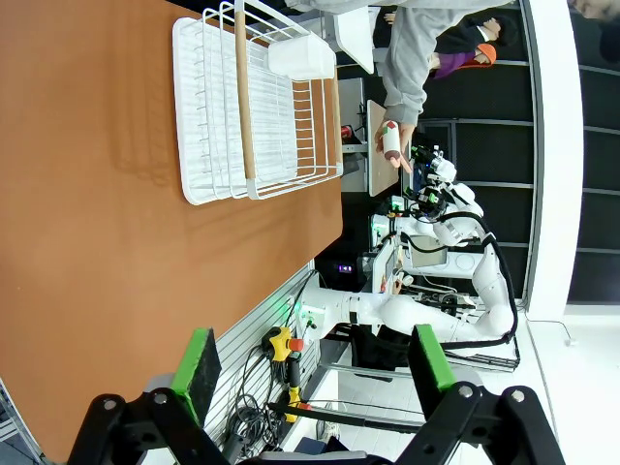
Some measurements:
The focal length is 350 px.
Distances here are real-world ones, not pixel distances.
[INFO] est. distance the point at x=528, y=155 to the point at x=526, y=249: 1.05m
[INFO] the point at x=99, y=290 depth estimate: 0.37m
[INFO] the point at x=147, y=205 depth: 0.45m
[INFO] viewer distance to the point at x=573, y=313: 3.28m
